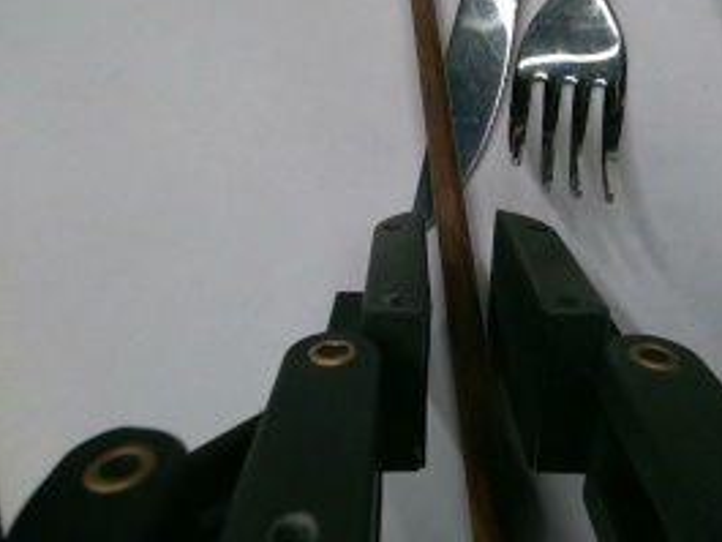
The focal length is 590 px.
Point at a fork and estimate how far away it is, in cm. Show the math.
Position in the image: (570, 55)
Edge pixels: (525, 36), (625, 46)
Size in the image = √((625 − 525)² + (46 − 36)²) = 100 px
True size ≈ 2.2 cm
Distance = focal length × true size / size in the image = 590 × 2.2 / 100 = 13.0 cm
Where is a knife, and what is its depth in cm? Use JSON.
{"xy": [478, 53], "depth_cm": 13.6}
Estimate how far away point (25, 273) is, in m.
0.131
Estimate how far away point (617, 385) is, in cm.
6.0
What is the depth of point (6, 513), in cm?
10.6
